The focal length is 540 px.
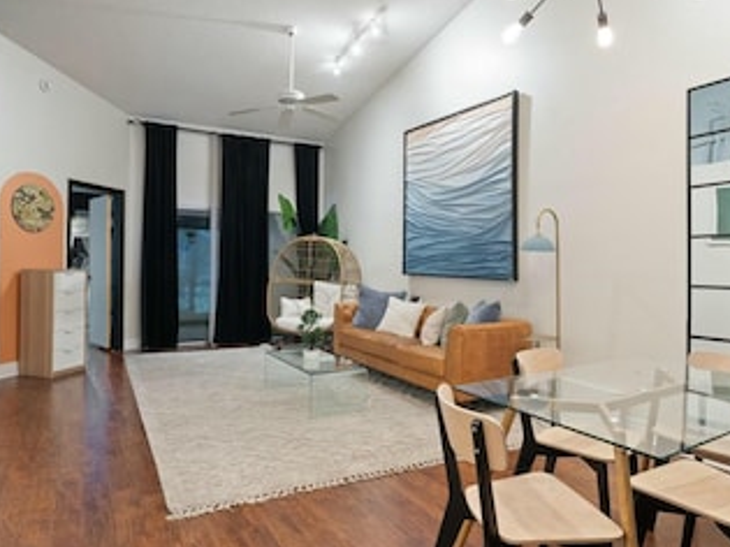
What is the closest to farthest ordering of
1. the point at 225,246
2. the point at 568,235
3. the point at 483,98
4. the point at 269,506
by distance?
the point at 269,506
the point at 568,235
the point at 483,98
the point at 225,246

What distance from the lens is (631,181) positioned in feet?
12.2

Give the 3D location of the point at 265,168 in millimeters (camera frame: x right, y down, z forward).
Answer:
(-1465, -1529, 7774)

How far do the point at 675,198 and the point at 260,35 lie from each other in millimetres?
3988

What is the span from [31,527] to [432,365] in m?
2.87

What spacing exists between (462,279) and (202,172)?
4.22 meters

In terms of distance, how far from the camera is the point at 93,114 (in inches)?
244

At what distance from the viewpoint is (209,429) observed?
12.1 ft

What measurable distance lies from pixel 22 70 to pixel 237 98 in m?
2.27

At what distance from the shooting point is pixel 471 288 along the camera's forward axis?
5.27 metres

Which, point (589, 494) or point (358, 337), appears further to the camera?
point (358, 337)

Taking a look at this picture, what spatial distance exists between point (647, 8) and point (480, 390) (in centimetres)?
298

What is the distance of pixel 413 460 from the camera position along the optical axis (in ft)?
10.7

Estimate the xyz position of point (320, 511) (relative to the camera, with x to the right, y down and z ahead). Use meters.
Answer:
(-0.22, 1.14, 2.59)

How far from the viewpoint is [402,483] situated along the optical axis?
9.68ft

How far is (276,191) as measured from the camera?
8121 mm

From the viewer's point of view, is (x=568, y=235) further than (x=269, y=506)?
Yes

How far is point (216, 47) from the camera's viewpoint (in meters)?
5.45

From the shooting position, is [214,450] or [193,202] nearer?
[214,450]

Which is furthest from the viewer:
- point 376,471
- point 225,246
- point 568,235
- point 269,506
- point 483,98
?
point 225,246

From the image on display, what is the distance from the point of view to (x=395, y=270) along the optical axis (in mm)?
6410

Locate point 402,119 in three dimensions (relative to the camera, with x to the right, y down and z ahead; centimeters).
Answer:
(42, -179, 627)

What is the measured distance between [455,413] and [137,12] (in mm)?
4799
